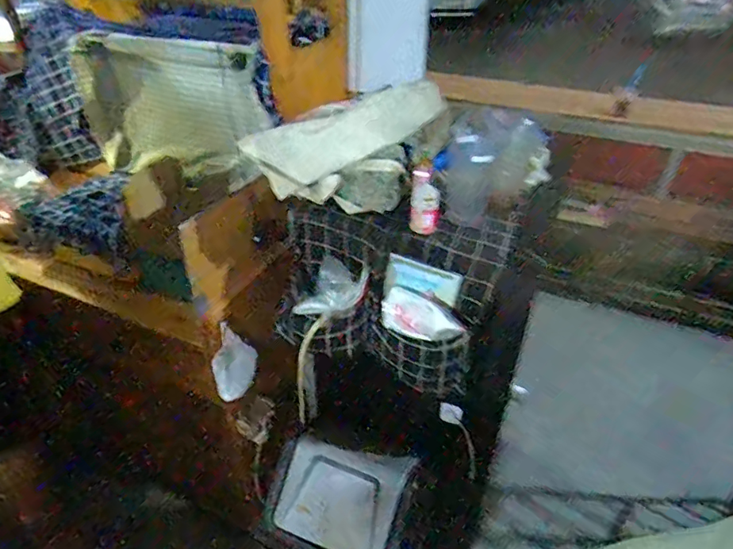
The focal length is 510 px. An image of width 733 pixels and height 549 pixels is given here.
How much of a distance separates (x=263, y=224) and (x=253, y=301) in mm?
177

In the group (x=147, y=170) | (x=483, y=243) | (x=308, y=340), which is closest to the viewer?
(x=483, y=243)

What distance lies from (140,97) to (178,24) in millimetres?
222

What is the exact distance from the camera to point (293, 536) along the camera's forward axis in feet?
3.387

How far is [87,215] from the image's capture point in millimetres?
1210

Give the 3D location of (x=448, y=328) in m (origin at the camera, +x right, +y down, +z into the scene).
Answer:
(0.141, 0.093, 0.877)

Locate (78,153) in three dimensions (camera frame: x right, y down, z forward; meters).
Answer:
(-0.981, -0.412, 1.738)

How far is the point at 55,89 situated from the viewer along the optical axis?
161.2cm

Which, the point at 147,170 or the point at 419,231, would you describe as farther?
the point at 147,170

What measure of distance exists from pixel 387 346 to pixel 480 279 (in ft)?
0.709

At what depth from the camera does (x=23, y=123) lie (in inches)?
69.36

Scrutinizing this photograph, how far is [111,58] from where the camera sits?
1200mm

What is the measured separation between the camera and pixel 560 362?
1.073m

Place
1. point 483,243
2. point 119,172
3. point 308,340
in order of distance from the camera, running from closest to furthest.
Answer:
point 483,243 < point 308,340 < point 119,172

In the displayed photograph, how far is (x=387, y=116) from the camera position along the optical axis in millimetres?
974

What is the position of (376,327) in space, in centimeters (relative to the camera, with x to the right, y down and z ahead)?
(1.8, 9.7, 93.9)

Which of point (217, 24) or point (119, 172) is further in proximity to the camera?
point (119, 172)

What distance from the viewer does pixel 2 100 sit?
1726 mm

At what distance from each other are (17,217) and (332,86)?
0.905 meters

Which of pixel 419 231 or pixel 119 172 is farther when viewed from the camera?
pixel 119 172

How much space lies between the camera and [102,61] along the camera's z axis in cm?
121.6

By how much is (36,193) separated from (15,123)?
0.572m

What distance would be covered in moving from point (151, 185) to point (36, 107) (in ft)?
2.716
